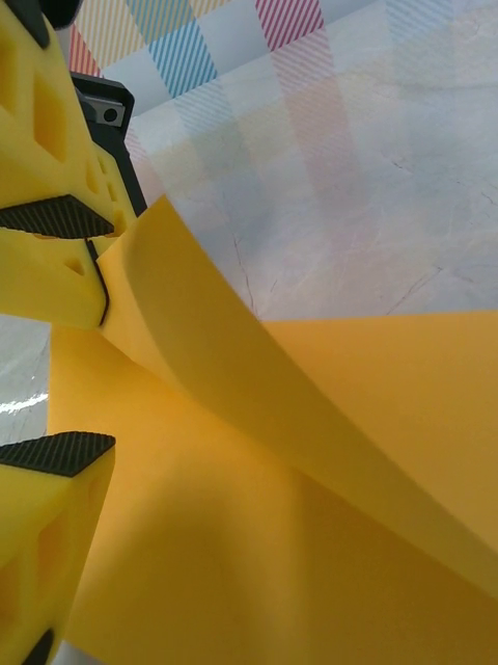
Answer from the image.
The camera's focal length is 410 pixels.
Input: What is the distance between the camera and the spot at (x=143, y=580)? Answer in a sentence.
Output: It's roughly 8.8 centimeters from the lens.
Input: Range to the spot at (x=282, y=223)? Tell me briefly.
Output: Approximately 18.4 centimeters.
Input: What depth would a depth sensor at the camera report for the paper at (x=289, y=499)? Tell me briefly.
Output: Roughly 8.9 centimeters.
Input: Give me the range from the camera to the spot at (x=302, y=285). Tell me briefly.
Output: Depth: 14.4 centimeters.
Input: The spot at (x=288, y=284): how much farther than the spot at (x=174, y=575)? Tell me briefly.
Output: 6.1 centimeters, approximately.
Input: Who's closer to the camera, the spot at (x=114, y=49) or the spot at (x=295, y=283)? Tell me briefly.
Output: The spot at (x=295, y=283), by the look of it.
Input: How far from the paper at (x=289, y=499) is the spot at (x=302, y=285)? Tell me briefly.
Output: 7.7 centimeters or so.
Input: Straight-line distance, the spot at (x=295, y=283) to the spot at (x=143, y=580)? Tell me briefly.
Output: Just about 10.0 centimeters.
